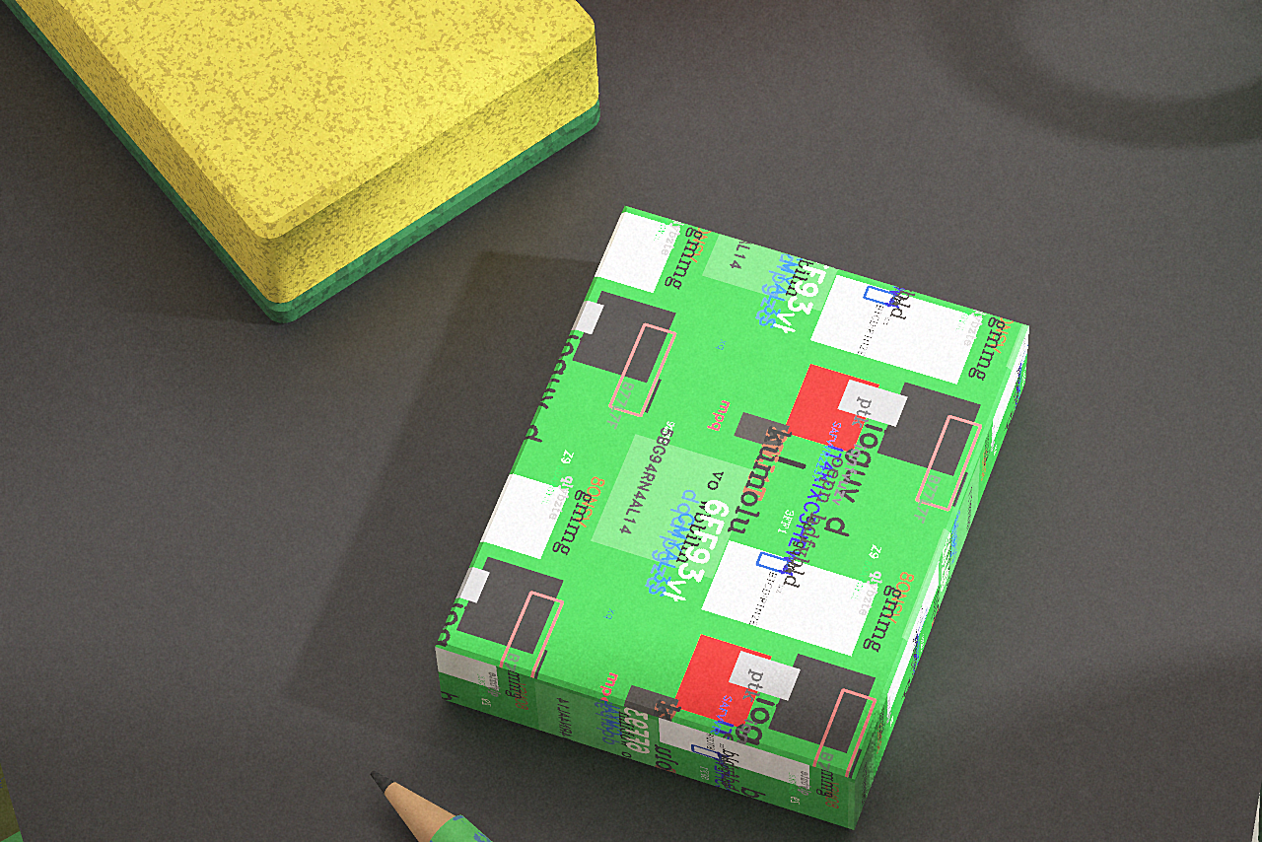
Q: Checking: how far is the box @ column 735, row 516 from point column 862, row 268?
a. 13.7cm
b. 6.9cm
c. 27.0cm
A: b. 6.9cm
Q: Checking: how far is point column 900, row 293 from point column 661, row 709?
a. 9.0cm
b. 4.6cm
A: a. 9.0cm
Q: Need depth of the box @ column 735, row 516 from the camera.
a. 146.0cm
b. 93.7cm
A: b. 93.7cm
Q: how far point column 556, row 717 from point column 512, row 472
a. 4.3cm
b. 10.6cm
c. 6.7cm
A: a. 4.3cm
Q: Guess how far point column 512, row 472 is from the lens.
a. 67.0cm
b. 186.7cm
c. 94.3cm
d. 132.7cm
A: c. 94.3cm
Q: Next, the distance between point column 684, row 646 and point column 565, row 452.
a. 4.3cm
b. 2.1cm
A: a. 4.3cm
